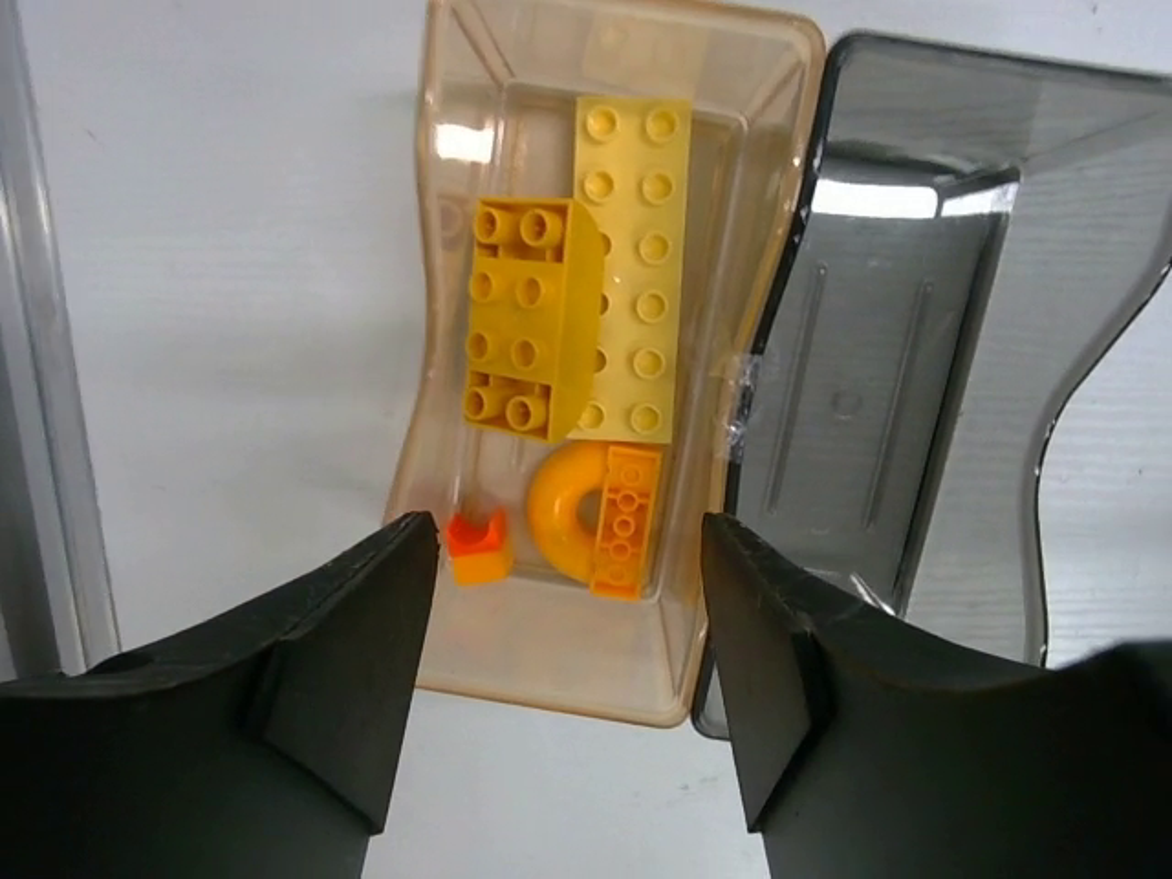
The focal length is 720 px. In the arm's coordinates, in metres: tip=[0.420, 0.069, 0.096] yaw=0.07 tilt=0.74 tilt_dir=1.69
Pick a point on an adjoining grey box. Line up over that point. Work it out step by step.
Adjoining grey box: at (55, 585)
Going straight down, the gripper lands at: (583, 468)
Error right in the image ≈ -0.205 m
Error up in the image ≈ -0.051 m
Image right, in the arm's axes = (cos(yaw), sin(yaw)) = (cos(0.07), sin(0.07)) = (0.998, 0.070)
Image up, in the arm's axes = (-sin(yaw), cos(yaw)) = (-0.070, 0.998)
Move = error right × image right + error up × image up = -0.205 × (0.998, 0.070) + (-0.051) × (-0.070, 0.998) = (-0.201, -0.065) m
Goal = tip + move = (0.420, 0.069) + (-0.201, -0.065) = (0.219, 0.004) m
Length of the move = √((-0.201)² + (-0.065)²) = 0.211 m
Lined up before the move (within 0.02 m)? 0.211 ≥ 0.02, so no
